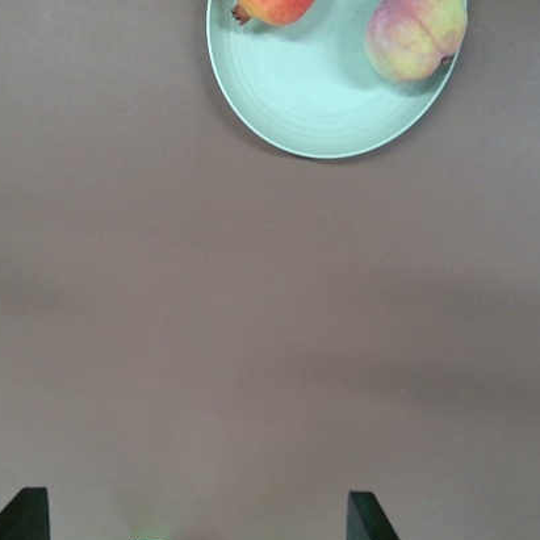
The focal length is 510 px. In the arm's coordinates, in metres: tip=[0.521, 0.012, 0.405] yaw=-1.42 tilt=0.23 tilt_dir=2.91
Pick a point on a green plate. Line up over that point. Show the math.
Green plate: at (301, 82)
Spot straight below the gripper: (254, 249)
Gap right in the picture ≈ 0.045 m
Gap up in the picture ≈ 0.165 m
Picture right, in the arm's axes = (cos(yaw), sin(yaw)) = (cos(-1.42), sin(-1.42)) = (0.150, -0.989)
Picture up, in the arm's axes = (-sin(yaw), cos(yaw)) = (0.989, 0.150)
Move = gap right * picture right + gap up * picture up = 0.045 * (0.150, -0.989) + 0.165 * (0.989, 0.150) = (0.170, -0.020) m
Target = tip + move = (0.521, 0.012) + (0.170, -0.020) = (0.691, -0.008) m
Length of the move = sqrt(0.170^2 + (-0.020)^2) = 0.171 m
Lined up before the move (within 0.02 m)? 0.171 >= 0.02, so no
